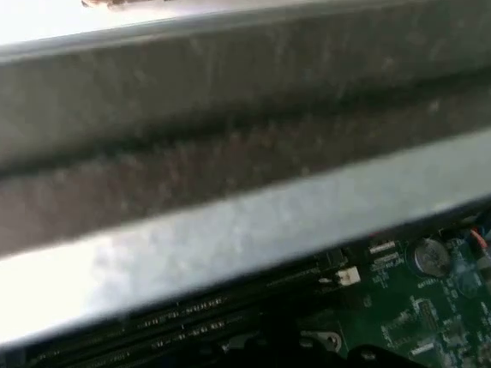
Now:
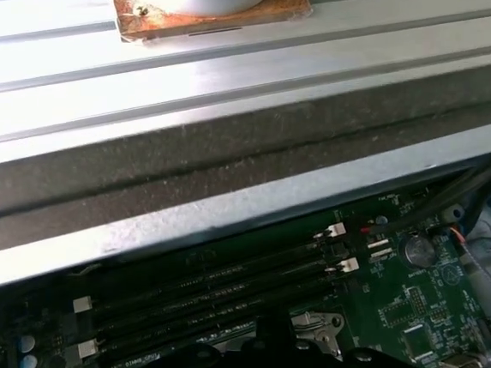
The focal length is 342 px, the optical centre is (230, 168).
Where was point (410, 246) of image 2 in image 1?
[421, 251]
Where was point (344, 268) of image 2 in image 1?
[343, 281]
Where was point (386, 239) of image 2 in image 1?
[392, 242]
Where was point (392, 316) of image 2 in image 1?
[397, 334]
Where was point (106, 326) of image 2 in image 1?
[48, 353]
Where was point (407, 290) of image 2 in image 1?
[416, 303]
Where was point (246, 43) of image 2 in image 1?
[231, 10]
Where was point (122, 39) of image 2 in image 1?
[83, 3]
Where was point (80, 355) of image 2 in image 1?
out of view
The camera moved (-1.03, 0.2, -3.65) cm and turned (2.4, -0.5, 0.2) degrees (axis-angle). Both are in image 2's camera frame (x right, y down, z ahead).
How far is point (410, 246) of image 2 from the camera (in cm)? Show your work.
Match in image 1: (421, 251)
Lens distortion: small
With the camera's turn undone = (421, 251) rotated by (-2.4, 0.5, -0.2) degrees = (427, 266)
Disparity in y = 266 − 246 = 20 px
Pixels from centre = 266 − 168 = 98 px
Depth = (focal length × move down − pixels from centre × move ahead) / disparity = (342 × 0.2 − 98 × (-3.65)) / 20 = (68.4 − (-357.7)) / 20 = 426.1 / 20 = 21.3 cm
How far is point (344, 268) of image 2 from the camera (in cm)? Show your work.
Match in image 1: (343, 281)
Lens distortion: small
With the camera's turn undone = (343, 281) rotated by (-2.4, 0.5, -0.2) degrees = (348, 297)
Disparity in y = 297 − 268 = 29 px
Pixels from centre = 297 − 168 = 129 px
Depth = (focal length × move down − pixels from centre × move ahead) / disparity = (342 × 0.2 − 129 × (-3.65)) / 29 = (68.4 − (-470.85)) / 29 = 539.25 / 29 = 18.6 cm
